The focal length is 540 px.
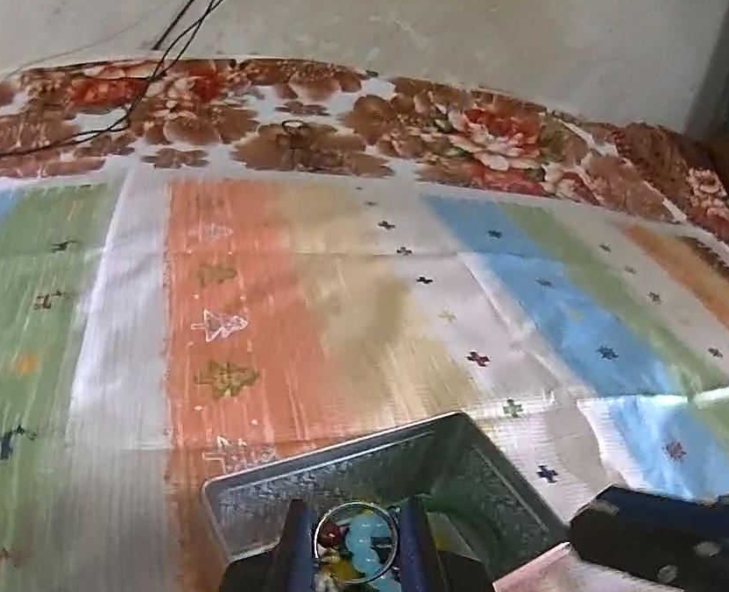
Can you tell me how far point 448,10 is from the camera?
954 mm

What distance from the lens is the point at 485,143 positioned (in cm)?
91.7

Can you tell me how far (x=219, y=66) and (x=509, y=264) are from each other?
25.40 inches

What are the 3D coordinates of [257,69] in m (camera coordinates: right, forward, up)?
(-0.188, 0.901, 0.414)

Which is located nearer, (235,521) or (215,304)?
(235,521)

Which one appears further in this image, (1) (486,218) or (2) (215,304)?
(1) (486,218)

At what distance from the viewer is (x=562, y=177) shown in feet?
3.02

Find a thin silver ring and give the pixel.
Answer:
(357, 527)

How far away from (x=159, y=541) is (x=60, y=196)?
0.46 m

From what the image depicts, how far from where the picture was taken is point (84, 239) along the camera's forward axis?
1.535 ft

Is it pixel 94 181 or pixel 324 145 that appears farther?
pixel 324 145

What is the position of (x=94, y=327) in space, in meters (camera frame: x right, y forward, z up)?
(-0.202, 0.369, -0.017)

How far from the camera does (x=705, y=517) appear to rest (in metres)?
0.13

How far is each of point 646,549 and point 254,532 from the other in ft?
0.59

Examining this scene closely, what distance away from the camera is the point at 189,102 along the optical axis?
2.672 feet

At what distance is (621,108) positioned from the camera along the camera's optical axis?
1147 millimetres

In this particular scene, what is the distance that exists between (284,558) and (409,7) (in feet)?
3.45

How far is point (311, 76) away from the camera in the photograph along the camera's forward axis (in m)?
0.91
